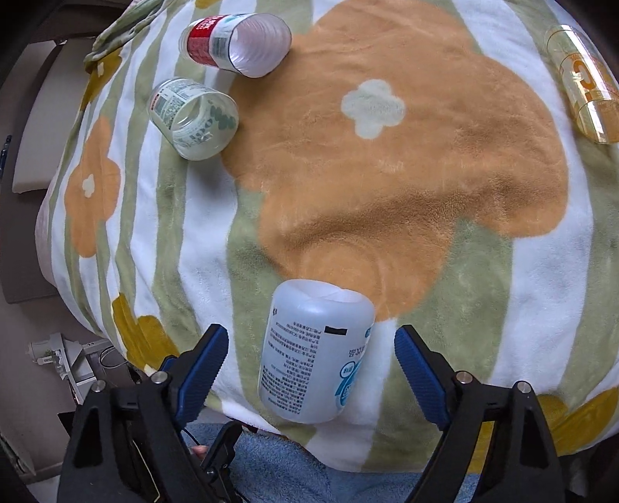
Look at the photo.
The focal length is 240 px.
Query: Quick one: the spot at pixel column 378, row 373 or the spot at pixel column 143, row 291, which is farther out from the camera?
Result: The spot at pixel column 143, row 291
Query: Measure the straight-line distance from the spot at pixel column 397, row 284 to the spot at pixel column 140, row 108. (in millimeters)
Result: 450 mm
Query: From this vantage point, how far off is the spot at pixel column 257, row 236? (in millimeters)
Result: 176 mm
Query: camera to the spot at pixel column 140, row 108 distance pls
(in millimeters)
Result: 256 mm
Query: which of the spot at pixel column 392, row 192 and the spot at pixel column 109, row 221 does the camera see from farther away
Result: The spot at pixel column 109, row 221
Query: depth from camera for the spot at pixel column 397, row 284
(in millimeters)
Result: 140 mm
